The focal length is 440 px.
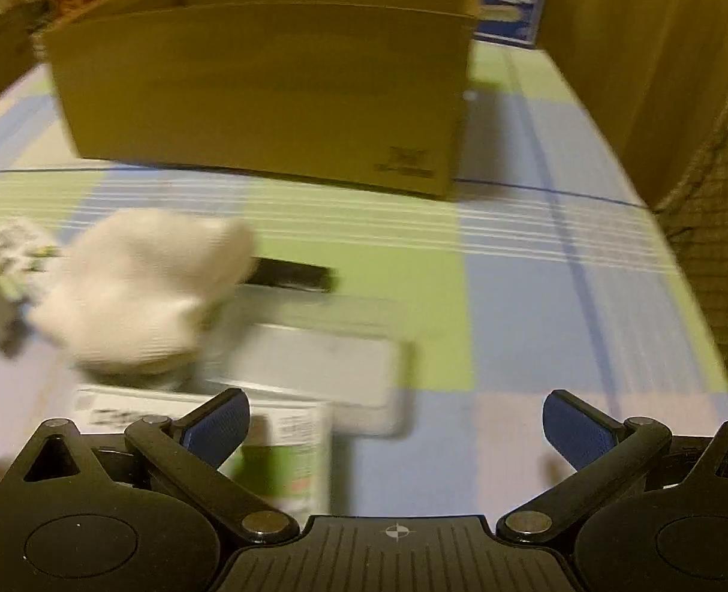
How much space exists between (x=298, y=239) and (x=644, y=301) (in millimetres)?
227

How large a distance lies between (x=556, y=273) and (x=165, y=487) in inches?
9.96

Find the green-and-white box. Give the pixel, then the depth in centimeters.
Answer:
[277,446], 15.9 centimeters

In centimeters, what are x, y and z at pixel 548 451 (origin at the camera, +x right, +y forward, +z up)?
(8.6, 19.0, -7.4)

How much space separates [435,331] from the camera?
23.5cm

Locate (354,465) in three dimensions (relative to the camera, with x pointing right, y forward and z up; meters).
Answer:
(-0.005, 0.187, -0.074)

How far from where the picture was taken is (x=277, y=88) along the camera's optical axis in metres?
0.258

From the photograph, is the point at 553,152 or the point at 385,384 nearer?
the point at 385,384

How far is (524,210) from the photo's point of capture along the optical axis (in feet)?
0.994

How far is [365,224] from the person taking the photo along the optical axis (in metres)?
0.289

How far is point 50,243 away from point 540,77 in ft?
1.741

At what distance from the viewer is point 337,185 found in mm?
315

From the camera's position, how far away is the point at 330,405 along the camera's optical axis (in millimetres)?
206

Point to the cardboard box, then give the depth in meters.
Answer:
[265, 87], 0.259 meters

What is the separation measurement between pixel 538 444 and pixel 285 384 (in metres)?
0.124

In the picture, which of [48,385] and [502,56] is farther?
[502,56]

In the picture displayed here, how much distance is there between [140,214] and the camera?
201mm

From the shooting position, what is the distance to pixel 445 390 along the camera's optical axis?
212 millimetres

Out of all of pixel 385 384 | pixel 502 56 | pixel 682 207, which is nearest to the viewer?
pixel 385 384

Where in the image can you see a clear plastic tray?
(332, 374)

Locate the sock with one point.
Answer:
[139, 290]
